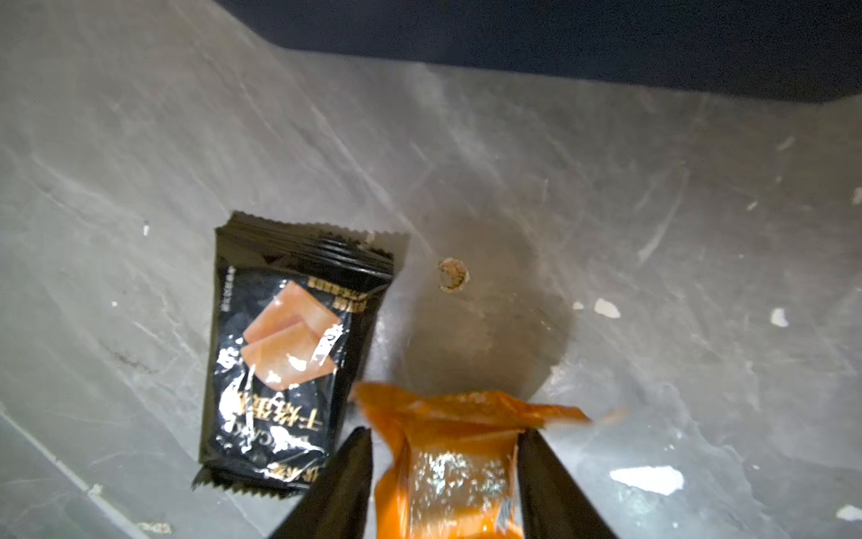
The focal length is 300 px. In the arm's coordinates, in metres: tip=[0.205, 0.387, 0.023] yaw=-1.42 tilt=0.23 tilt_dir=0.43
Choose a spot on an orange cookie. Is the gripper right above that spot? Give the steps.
Orange cookie: pixel (447, 476)
Spot straight below the gripper: (441, 444)
Gap right in the image ≈ 0.002 m
Gap up in the image ≈ 0.001 m
Image right, in the arm's axes = (cos(yaw), sin(yaw)) = (cos(-1.42), sin(-1.42)) = (0.150, -0.989)
Image up, in the arm's axes = (-sin(yaw), cos(yaw)) = (0.989, 0.150)
Move = gap right × image right + gap up × image up = 0.002 × (0.150, -0.989) + 0.001 × (0.989, 0.150) = (0.001, -0.002) m
New position = tip + move = (0.205, 0.387) + (0.001, -0.002) = (0.206, 0.385) m
Distance to move = √(0.001² + (-0.002)²) = 0.002 m
Lined up (within 0.02 m)? 0.002 < 0.02, so yes
